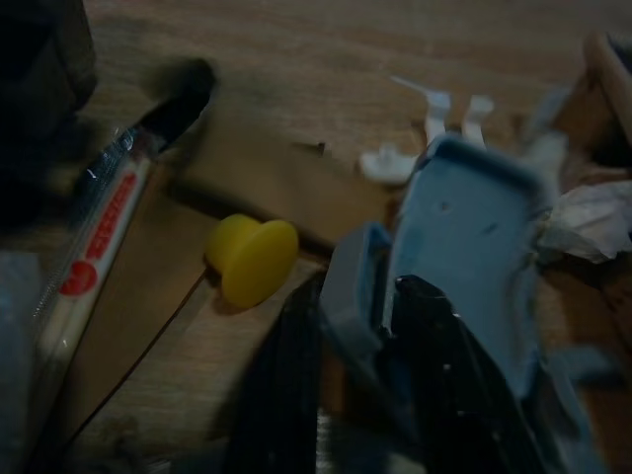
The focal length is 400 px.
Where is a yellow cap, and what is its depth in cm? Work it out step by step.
Location: (253, 254)
Edges: (243, 307), (256, 220)
Apparent size = √((256 - 243)² + (307 - 220)²) = 88 px
True size ≈ 2.8 cm
Distance = focal length · true size / apparent size = 400 · 2.8 / 88 = 12.7 cm
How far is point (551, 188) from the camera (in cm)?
15.3
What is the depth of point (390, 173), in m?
0.17
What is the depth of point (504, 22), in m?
0.27
